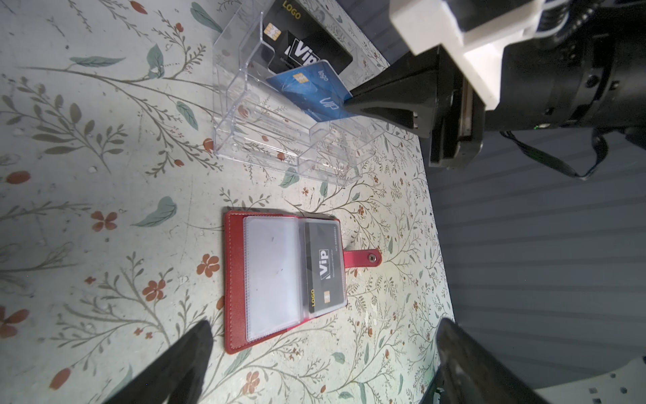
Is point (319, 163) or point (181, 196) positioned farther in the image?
point (319, 163)

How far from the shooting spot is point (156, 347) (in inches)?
5.65

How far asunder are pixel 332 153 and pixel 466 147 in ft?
0.685

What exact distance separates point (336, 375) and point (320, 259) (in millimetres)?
127

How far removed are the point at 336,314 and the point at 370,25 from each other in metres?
0.611

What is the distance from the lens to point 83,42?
144 millimetres

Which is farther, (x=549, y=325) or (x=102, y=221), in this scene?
(x=549, y=325)

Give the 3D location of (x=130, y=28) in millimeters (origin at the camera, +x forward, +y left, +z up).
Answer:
(166, 141, 119)

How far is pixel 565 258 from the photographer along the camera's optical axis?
53.6 cm

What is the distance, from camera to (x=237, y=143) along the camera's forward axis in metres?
0.216

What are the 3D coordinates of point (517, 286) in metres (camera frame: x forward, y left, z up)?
(0.590, -0.507, -0.207)

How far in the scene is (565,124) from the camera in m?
0.143

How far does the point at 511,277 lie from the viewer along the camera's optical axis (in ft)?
1.967

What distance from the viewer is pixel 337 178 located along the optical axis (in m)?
0.330

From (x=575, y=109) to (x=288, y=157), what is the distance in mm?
230

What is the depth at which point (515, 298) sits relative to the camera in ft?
1.938

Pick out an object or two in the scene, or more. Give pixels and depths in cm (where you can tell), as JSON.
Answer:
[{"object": "clear acrylic compartment box", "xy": [265, 147]}, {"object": "blue thin plastic rectangle", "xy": [307, 92], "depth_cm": 19.1}]

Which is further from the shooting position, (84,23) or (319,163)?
(319,163)
